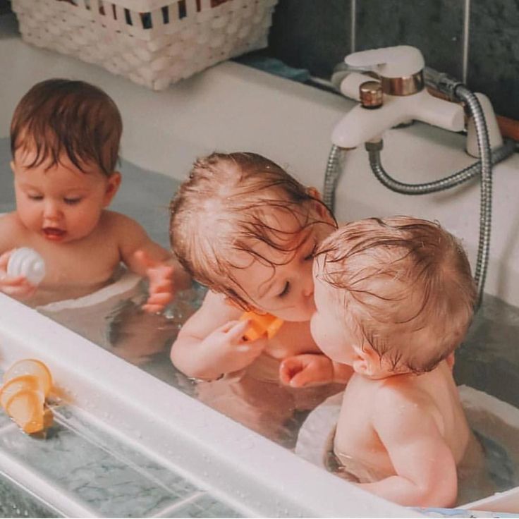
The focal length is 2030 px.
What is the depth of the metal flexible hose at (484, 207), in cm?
231.6
